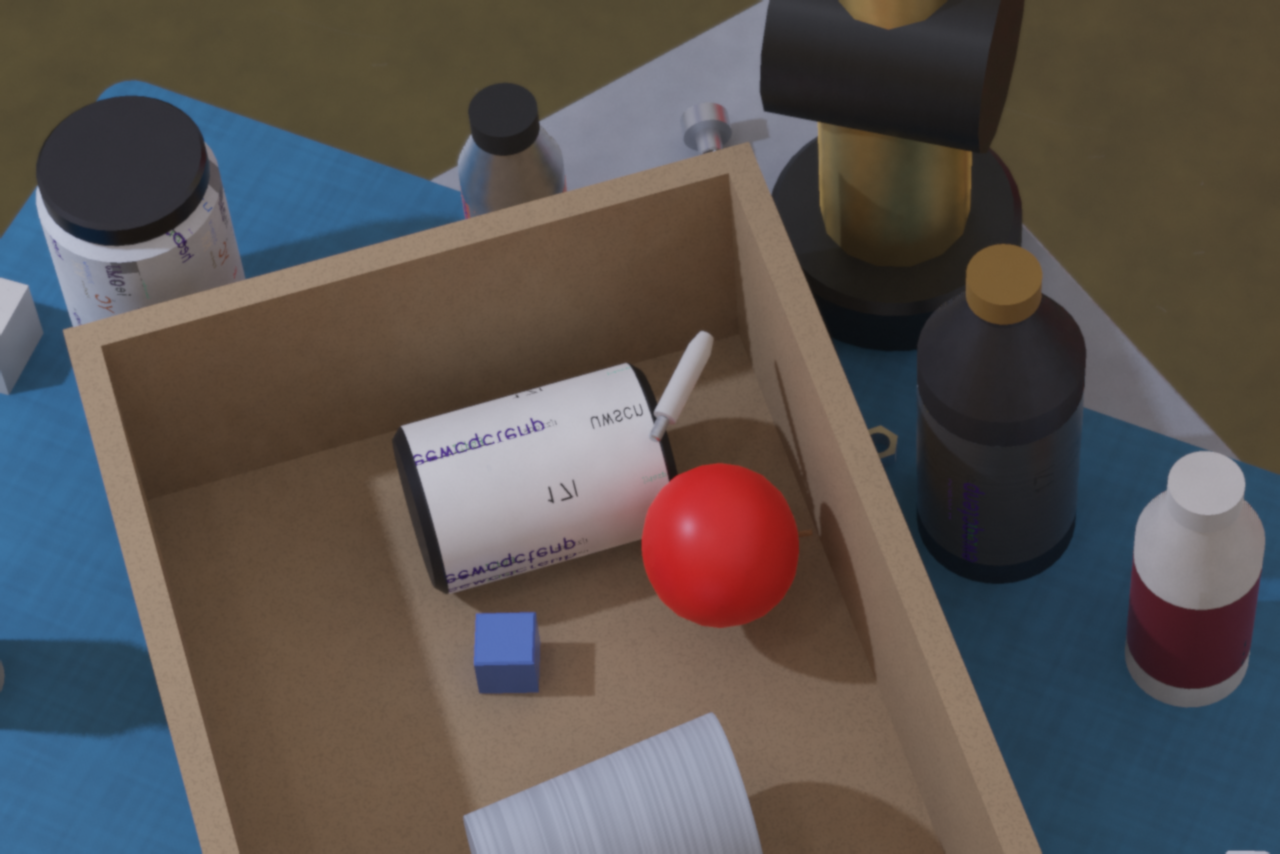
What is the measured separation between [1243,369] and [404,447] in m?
1.20

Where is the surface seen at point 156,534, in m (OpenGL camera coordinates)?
(-0.212, -0.047, -1.669)

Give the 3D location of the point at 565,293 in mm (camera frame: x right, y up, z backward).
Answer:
(-32, 58, -1649)

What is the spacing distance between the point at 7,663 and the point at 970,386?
0.43 m

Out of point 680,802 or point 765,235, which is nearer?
point 680,802

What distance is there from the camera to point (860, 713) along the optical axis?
1598 millimetres

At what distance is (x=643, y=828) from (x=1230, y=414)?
1243 millimetres

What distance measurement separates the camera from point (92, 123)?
163.1 cm

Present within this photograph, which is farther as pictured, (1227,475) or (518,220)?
(518,220)

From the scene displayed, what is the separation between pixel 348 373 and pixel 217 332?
0.07 m

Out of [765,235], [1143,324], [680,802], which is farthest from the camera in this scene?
[1143,324]

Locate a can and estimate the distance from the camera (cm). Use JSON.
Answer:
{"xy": [533, 477], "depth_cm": 159.2}

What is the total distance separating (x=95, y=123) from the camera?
1.63 metres

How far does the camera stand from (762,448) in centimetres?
167.6

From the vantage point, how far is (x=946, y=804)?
1.52m

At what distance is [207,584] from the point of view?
5.423 ft

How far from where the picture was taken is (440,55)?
9.448ft

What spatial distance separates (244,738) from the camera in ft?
5.28
